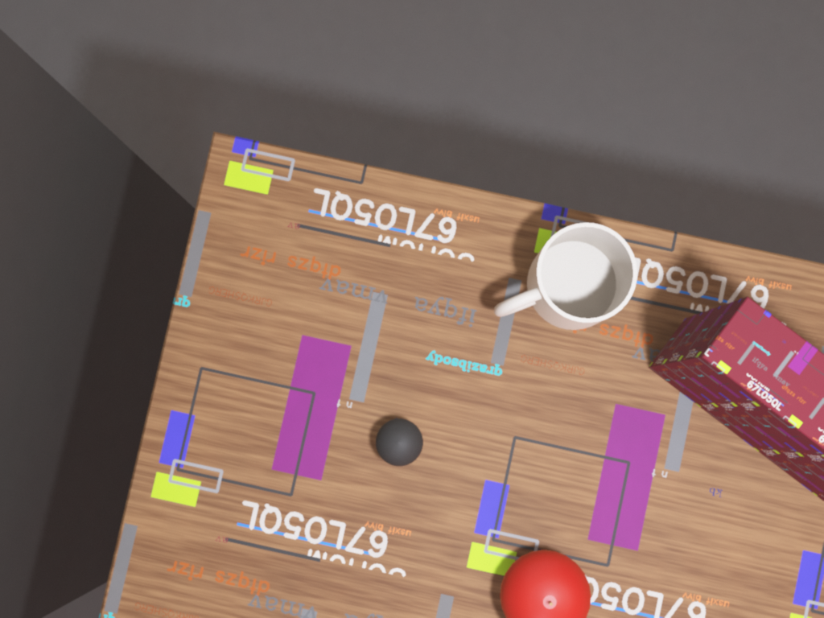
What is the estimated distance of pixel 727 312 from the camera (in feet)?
2.974

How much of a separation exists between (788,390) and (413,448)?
0.312 metres

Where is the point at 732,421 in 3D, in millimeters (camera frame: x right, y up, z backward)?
(259, -91, -1022)

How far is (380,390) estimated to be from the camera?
107.5 cm

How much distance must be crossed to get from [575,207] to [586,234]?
796mm

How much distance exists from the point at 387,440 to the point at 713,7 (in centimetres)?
108.3

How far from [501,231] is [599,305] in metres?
0.104

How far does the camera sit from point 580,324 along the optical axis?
1.017m

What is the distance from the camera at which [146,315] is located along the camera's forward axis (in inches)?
62.89

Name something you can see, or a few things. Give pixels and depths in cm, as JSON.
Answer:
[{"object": "ball", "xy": [399, 442], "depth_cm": 103.2}]

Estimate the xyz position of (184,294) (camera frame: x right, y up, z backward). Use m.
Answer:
(-0.195, 0.013, -1.082)

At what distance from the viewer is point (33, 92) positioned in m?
1.028

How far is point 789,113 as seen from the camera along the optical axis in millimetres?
1834

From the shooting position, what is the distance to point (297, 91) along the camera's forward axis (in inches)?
72.38

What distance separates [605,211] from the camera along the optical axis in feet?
5.980

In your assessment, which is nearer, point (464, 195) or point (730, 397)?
point (730, 397)

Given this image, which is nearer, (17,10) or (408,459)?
(408,459)

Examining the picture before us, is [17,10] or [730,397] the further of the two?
[17,10]
